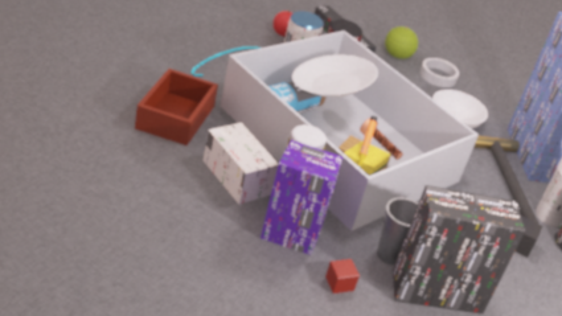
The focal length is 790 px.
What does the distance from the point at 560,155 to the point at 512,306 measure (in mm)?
407

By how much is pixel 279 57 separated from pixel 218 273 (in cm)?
53.3

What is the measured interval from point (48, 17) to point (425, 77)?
83.5cm

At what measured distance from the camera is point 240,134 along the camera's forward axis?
141.8 cm

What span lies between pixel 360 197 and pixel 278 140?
22.1cm

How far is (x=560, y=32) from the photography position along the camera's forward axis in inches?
60.61

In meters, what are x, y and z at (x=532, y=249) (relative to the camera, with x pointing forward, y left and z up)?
(1.390, -0.456, -0.168)

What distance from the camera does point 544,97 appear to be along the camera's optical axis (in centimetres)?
157.5

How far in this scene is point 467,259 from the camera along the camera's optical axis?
1.200m

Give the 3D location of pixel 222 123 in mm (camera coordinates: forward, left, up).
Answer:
(1553, 111, 67)

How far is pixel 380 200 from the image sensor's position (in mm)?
1378

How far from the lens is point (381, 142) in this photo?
4.959 feet

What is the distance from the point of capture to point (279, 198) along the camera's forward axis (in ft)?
4.145

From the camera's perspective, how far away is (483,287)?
1.236m
